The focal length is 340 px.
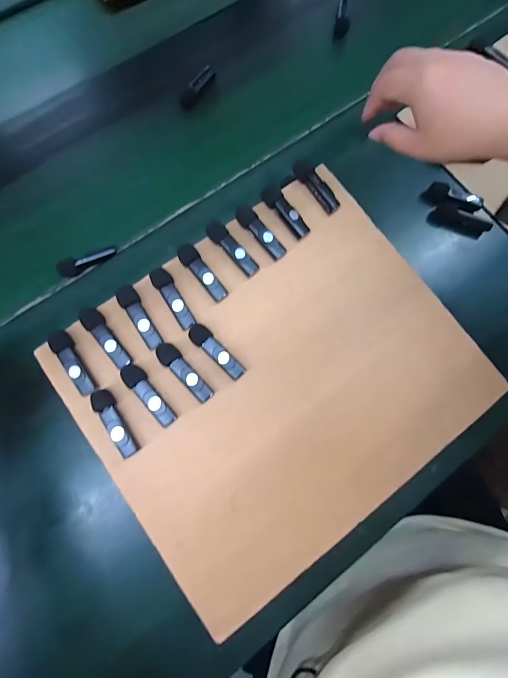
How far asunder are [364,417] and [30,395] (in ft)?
1.168

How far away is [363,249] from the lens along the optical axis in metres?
0.351

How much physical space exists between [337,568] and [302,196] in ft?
1.209

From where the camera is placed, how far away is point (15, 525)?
0.337m

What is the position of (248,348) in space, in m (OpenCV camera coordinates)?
(-0.005, 0.009, 0.331)

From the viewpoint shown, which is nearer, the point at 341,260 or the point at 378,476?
the point at 378,476

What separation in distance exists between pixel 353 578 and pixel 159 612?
0.748ft

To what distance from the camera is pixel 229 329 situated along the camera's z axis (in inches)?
12.97

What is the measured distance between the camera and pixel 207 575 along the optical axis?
29.2 cm

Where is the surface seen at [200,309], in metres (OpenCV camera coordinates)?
(-0.052, -0.029, 0.326)

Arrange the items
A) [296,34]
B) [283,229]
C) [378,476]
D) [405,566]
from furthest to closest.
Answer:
[296,34] → [405,566] → [283,229] → [378,476]

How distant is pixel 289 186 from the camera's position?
0.360m

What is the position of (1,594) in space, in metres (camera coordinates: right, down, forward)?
(-0.227, 0.228, 0.308)

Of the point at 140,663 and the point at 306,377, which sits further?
the point at 140,663

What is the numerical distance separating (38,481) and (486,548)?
49.7cm

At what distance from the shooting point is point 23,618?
0.316m

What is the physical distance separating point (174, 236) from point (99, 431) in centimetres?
22.9

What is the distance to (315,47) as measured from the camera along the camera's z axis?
478 millimetres

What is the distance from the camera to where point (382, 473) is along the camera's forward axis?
313mm

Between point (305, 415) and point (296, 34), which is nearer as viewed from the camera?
point (305, 415)

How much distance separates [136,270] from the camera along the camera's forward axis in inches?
15.52

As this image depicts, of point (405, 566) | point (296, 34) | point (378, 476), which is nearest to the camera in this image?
point (378, 476)

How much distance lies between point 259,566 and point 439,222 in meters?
0.423
